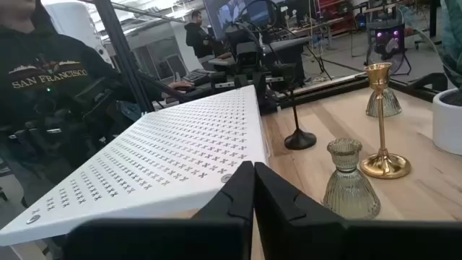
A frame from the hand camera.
Seen from the camera, the black holder at (300, 141) lies at a depth of 50.2 centimetres.
In the left-right direction, the black holder at (300, 141) is displaced from the claw by 13.7 centimetres right.
